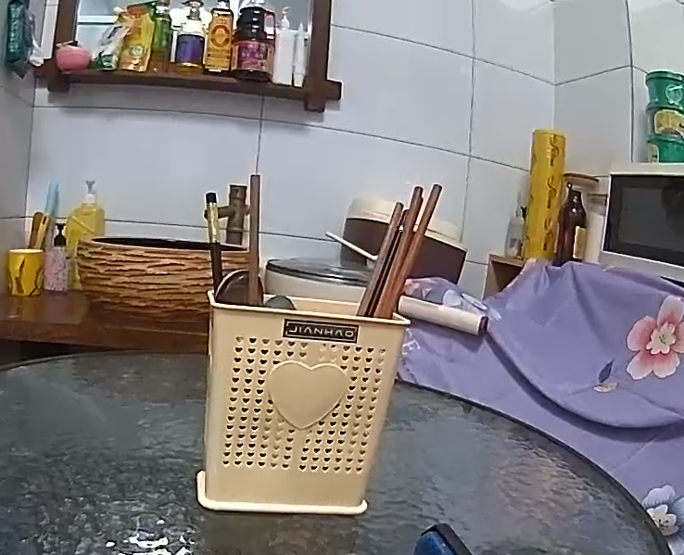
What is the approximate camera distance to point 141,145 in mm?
1371

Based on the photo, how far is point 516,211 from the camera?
1655 millimetres

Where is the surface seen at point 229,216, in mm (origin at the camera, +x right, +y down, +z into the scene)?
(-267, -150, 1355)

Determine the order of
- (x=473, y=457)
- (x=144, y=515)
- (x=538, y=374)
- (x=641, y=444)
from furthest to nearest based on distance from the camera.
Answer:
(x=538, y=374) > (x=641, y=444) > (x=473, y=457) > (x=144, y=515)

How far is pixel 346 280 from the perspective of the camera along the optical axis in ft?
3.486

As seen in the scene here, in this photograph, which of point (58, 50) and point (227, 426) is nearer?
point (227, 426)

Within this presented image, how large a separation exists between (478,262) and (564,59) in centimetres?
71.1

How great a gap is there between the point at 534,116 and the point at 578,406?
1018 millimetres

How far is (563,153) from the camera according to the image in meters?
1.473

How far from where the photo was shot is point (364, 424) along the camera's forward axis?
16.22 inches

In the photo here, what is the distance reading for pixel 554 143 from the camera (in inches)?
57.49

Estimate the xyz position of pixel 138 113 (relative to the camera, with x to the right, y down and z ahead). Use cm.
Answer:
(-49.7, -43.7, 136.1)

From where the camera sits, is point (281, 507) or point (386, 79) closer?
point (281, 507)

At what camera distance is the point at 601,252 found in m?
1.301

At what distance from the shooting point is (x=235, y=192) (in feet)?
4.468

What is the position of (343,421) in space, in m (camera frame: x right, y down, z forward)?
(0.003, 0.104, 0.408)

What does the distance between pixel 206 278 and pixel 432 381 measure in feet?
1.522

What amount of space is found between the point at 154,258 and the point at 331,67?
2.606 ft

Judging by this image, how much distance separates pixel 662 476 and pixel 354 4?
1.341 m

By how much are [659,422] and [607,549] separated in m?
0.495

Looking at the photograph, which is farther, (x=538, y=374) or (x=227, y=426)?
(x=538, y=374)

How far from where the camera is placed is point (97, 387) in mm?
625

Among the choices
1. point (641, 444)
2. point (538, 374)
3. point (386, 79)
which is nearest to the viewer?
point (641, 444)
